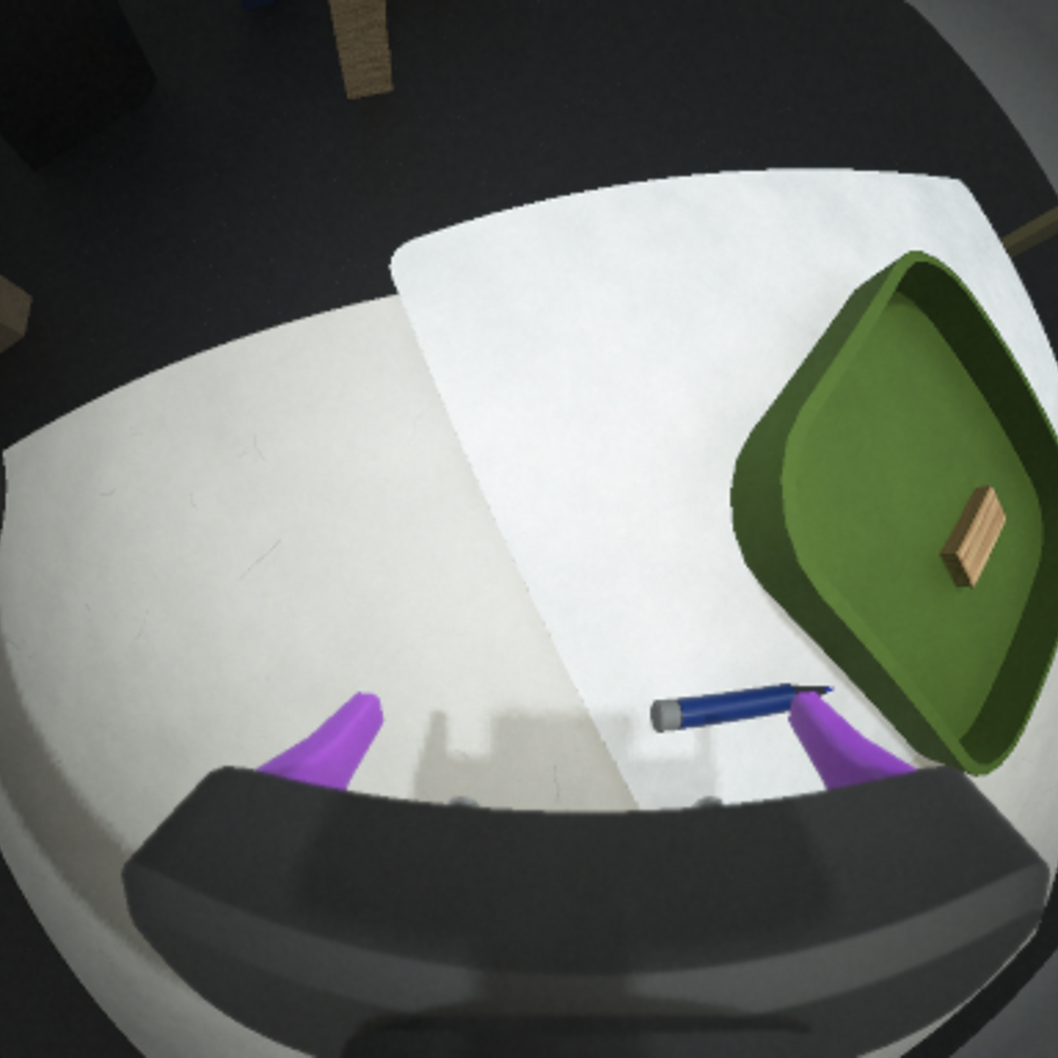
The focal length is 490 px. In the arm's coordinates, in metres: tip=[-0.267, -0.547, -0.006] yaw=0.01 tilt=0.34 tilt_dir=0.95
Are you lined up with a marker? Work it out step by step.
Marker: at (725, 706)
Going straight down, the gripper lands at: (541, 651)
Offset right in the picture ≈ 0.080 m
Offset up in the picture ≈ -0.028 m
Picture right, in the arm's axes = (cos(yaw), sin(yaw)) = (cos(0.01), sin(0.01)) = (1.000, 0.010)
Picture up, in the arm's axes = (-sin(yaw), cos(yaw)) = (-0.010, 1.000)
Move = offset right * picture right + offset up * picture up = 0.080 * (1.000, 0.010) + (-0.028) * (-0.010, 1.000) = (0.080, -0.027) m
Goal = tip + move = (-0.267, -0.547) + (0.080, -0.027) = (-0.187, -0.574) m
Length of the move = sqrt(0.080^2 + (-0.027)^2) = 0.084 m
Lined up (within 0.02 m)? 0.084 >= 0.02, so no
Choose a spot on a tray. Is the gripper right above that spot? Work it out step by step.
Tray: at (905, 505)
Going straight down, the gripper lands at: (541, 651)
Offset right in the picture ≈ 0.210 m
Offset up in the picture ≈ 0.068 m
Picture right, in the arm's axes = (cos(yaw), sin(yaw)) = (cos(0.01), sin(0.01)) = (1.000, 0.010)
Picture up, in the arm's axes = (-sin(yaw), cos(yaw)) = (-0.010, 1.000)
Move = offset right * picture right + offset up * picture up = 0.210 * (1.000, 0.010) + 0.068 * (-0.010, 1.000) = (0.209, 0.070) m
Goal = tip + move = (-0.267, -0.547) + (0.209, 0.070) = (-0.058, -0.477) m
Length of the move = sqrt(0.209^2 + 0.070^2) = 0.220 m
Lined up (within 0.02 m)? 0.220 >= 0.02, so no
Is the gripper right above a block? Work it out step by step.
Block: at (973, 538)
Going straight down, the gripper lands at: (541, 651)
Offset right in the picture ≈ 0.262 m
Offset up in the picture ≈ 0.048 m
Picture right, in the arm's axes = (cos(yaw), sin(yaw)) = (cos(0.01), sin(0.01)) = (1.000, 0.010)
Picture up, in the arm's axes = (-sin(yaw), cos(yaw)) = (-0.010, 1.000)
Move = offset right * picture right + offset up * picture up = 0.262 * (1.000, 0.010) + 0.048 * (-0.010, 1.000) = (0.262, 0.051) m
Goal = tip + move = (-0.267, -0.547) + (0.262, 0.051) = (-0.005, -0.496) m
Length of the move = sqrt(0.262^2 + 0.051^2) = 0.267 m
Lined up (within 0.02 m)? 0.267 >= 0.02, so no
